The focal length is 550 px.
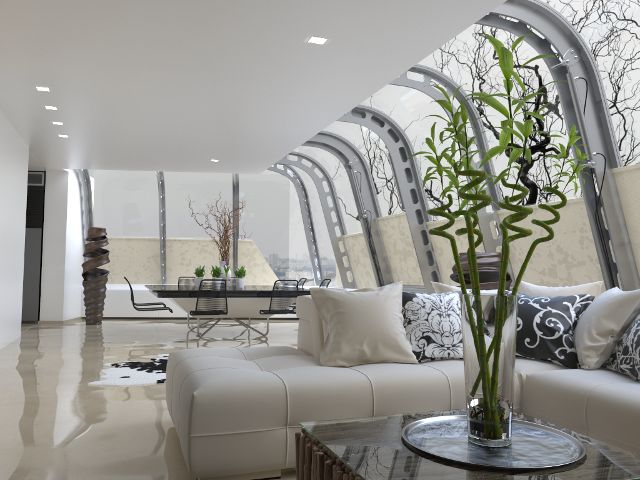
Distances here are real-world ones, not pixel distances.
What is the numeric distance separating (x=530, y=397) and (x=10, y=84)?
5.63 meters

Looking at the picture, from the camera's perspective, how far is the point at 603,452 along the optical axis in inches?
72.7

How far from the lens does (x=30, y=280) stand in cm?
1046

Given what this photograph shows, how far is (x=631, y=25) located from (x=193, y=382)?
161 inches

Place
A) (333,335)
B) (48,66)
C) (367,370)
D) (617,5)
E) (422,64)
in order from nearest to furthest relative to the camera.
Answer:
(367,370) → (333,335) → (617,5) → (48,66) → (422,64)

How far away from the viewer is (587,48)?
15.2ft

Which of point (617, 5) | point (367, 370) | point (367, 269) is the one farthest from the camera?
point (367, 269)

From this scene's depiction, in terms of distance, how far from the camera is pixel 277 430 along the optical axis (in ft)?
8.72

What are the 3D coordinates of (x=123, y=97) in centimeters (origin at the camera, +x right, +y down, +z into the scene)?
(-214, -156, 604)

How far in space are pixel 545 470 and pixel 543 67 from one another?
4.35 meters

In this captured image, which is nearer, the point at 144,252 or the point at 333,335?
the point at 333,335

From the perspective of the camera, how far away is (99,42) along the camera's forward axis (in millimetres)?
4608

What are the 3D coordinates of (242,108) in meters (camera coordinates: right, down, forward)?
(-0.89, -1.52, 6.40)

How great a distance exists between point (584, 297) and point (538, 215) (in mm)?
2239

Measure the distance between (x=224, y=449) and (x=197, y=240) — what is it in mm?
9716

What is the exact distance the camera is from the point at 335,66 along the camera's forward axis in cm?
508

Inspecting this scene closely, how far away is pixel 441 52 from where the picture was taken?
220 inches

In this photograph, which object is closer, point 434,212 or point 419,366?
point 434,212

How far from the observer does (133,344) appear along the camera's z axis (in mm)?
7624

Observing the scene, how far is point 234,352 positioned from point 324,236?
8067 mm

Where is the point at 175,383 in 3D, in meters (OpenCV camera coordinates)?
(-0.82, 0.82, 3.16)

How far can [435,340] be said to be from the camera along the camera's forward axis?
11.1 ft

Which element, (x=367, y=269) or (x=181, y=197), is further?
(x=181, y=197)
